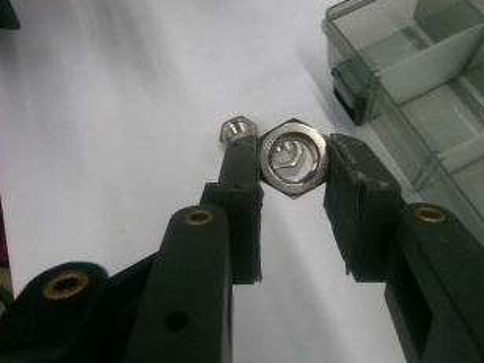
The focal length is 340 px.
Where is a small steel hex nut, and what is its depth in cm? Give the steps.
Location: (294, 131)
Endpoints: (293, 120), (293, 197)
Size in pixels = 197 - 120 = 77 px
Real size: about 2.2 cm
Depth = focal length * real size / size in pixels = 340 * 2.2 / 77 = 9.7 cm
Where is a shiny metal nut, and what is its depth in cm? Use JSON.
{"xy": [239, 128], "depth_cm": 19.7}
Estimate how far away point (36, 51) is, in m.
0.267
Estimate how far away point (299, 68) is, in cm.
22.0
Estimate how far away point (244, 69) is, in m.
0.227
